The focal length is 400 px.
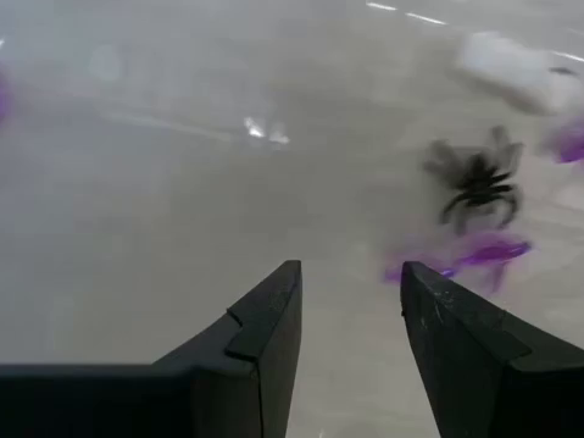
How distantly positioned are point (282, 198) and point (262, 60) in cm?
4.1

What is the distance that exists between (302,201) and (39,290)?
0.315ft

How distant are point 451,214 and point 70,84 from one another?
0.123 meters

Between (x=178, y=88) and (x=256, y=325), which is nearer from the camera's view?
(x=256, y=325)

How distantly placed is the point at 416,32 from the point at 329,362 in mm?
112

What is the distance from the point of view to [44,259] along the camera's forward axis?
139 millimetres

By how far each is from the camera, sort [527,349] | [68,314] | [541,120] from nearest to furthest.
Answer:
[527,349], [541,120], [68,314]

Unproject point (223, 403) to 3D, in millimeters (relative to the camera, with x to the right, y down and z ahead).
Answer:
(-7, 19, 42)

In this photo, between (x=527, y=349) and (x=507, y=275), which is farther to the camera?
(x=507, y=275)

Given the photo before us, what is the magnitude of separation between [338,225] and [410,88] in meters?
0.047

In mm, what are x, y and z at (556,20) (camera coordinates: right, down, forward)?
(76, -57, 106)

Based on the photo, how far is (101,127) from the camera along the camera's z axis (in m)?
0.125

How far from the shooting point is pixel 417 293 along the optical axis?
91mm

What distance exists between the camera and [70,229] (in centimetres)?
13.5

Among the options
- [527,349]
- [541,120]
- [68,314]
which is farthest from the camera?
[68,314]

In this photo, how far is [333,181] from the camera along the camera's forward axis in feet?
0.406

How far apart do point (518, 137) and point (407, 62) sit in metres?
0.041

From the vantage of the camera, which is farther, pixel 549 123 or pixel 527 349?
pixel 549 123

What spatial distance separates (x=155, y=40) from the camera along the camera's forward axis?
0.382 feet

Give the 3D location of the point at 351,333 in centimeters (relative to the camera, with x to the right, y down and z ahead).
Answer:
(2.1, 4.0, 13.8)

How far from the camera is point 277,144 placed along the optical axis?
12.2 centimetres

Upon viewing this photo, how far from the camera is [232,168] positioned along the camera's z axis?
125mm

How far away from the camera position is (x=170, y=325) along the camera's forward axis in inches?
5.60
